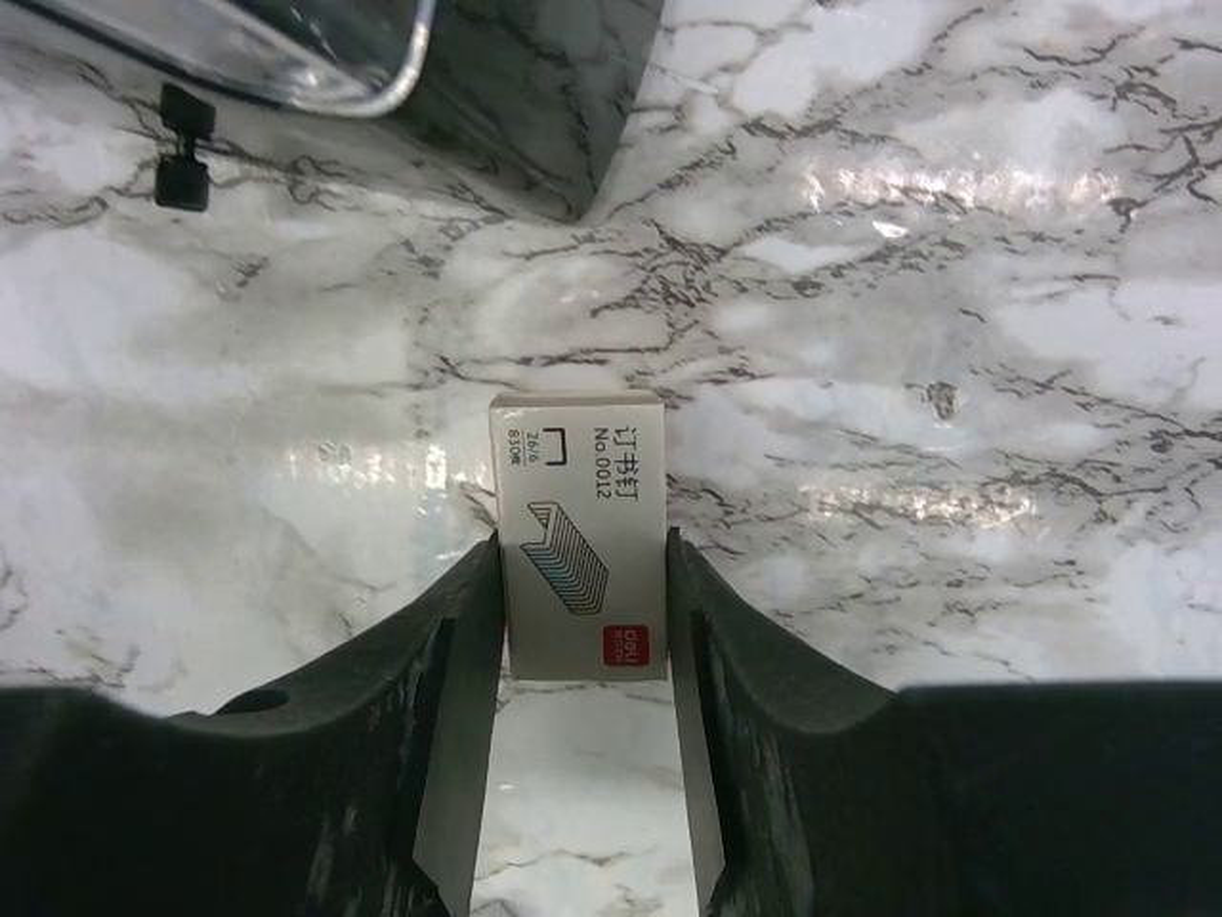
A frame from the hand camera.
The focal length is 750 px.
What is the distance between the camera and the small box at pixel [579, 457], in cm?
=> 13.2 centimeters
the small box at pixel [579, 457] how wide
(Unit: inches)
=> 1.2 inches
